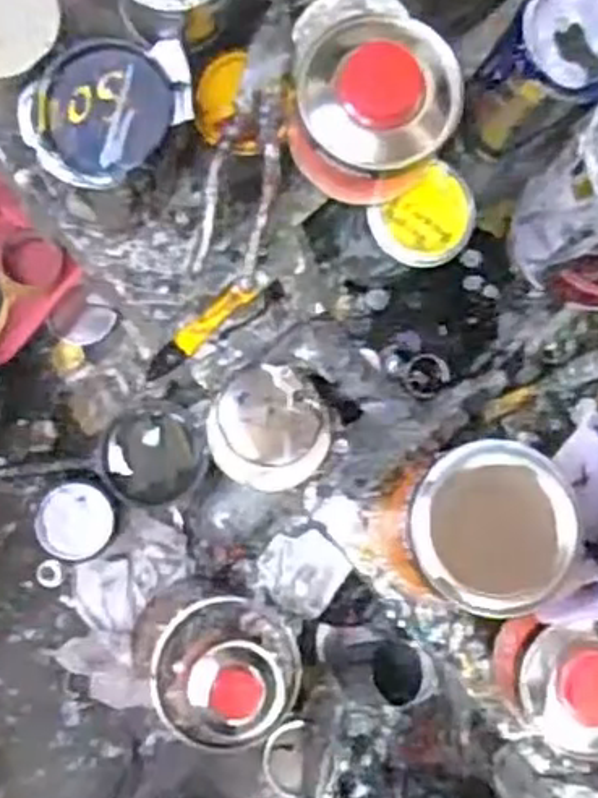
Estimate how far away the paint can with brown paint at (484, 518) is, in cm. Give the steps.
Opposite edges: (494, 438), (494, 619)
Actual size across the view ≈ 12.4 cm
Size in pixels = 619 - 438 = 181 px
Focal length ≈ 940 px
Depth = focal length · actual size / size in pixels = 940 · 12.4 / 181 = 64.4 cm
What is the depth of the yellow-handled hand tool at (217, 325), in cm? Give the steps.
Opposite edges: (146, 372), (273, 283)
Actual size across the view ≈ 11.6 cm
Size in pixels = √((273 - 146)² + (372 - 283)²) = 155 px
Depth = focal length · actual size / size in pixels = 940 · 11.6 / 155 = 70.3 cm
